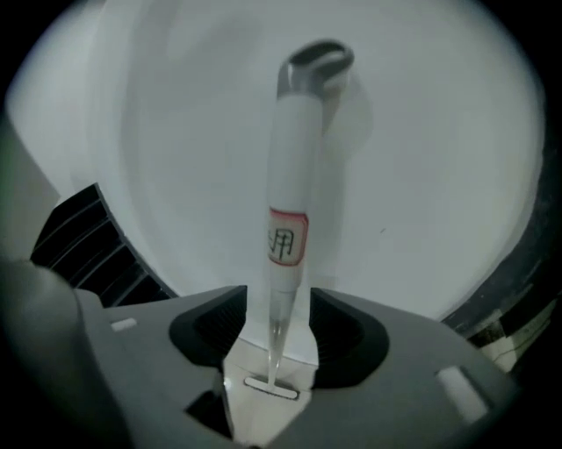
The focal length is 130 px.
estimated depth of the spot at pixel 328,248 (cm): 8.6
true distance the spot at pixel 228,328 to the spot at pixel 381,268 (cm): 10.8
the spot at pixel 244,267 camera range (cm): 11.9
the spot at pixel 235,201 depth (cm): 9.9
